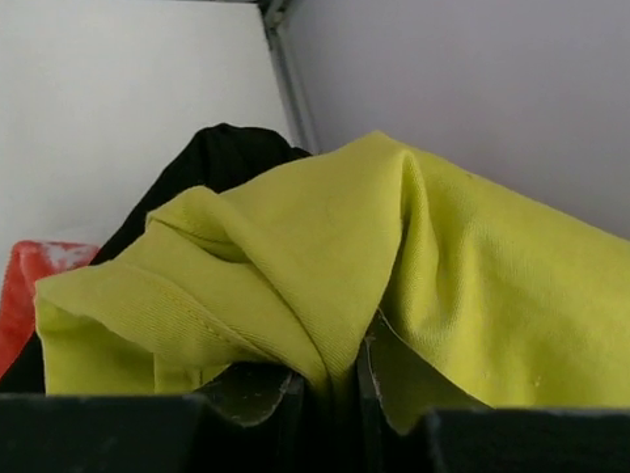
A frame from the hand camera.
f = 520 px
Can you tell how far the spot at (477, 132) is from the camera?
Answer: 31.9 centimetres.
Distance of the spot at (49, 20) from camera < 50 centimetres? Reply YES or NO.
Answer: YES.
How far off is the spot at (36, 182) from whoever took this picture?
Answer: 33.9 centimetres.
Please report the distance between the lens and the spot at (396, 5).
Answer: 36.2 centimetres.
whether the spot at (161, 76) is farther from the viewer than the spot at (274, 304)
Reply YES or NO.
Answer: YES.
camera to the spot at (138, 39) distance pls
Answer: 39.2 centimetres.
